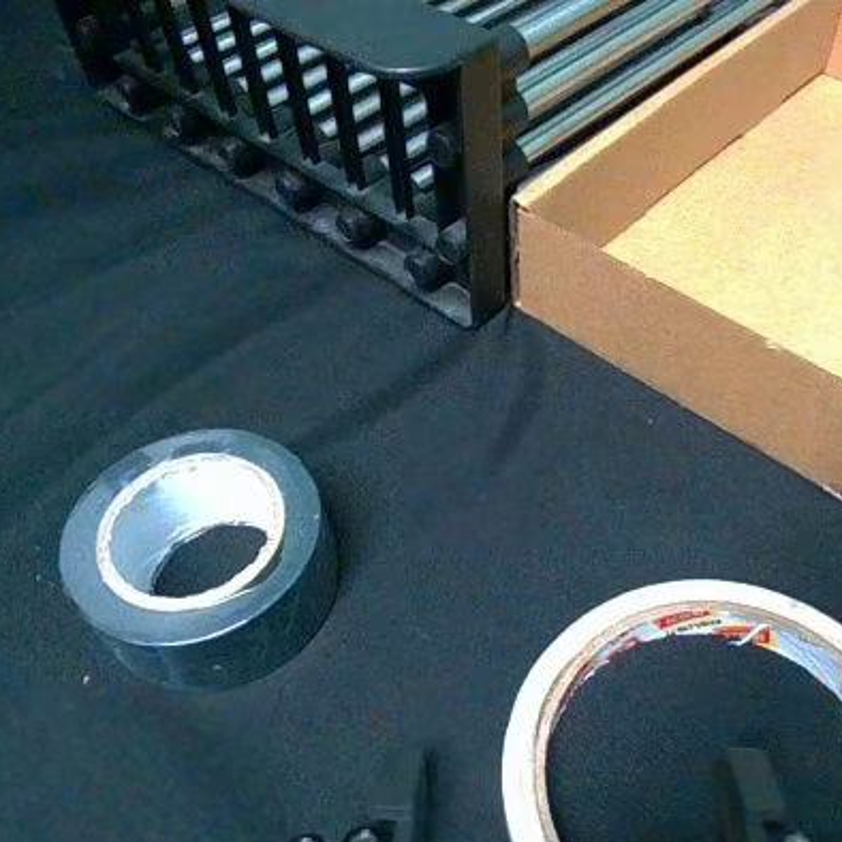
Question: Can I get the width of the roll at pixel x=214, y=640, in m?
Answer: 0.055 m

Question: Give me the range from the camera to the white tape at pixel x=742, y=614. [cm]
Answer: 19.8 cm

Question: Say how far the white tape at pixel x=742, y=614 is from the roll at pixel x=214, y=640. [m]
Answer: 0.118 m

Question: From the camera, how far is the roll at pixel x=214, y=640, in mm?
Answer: 176 mm

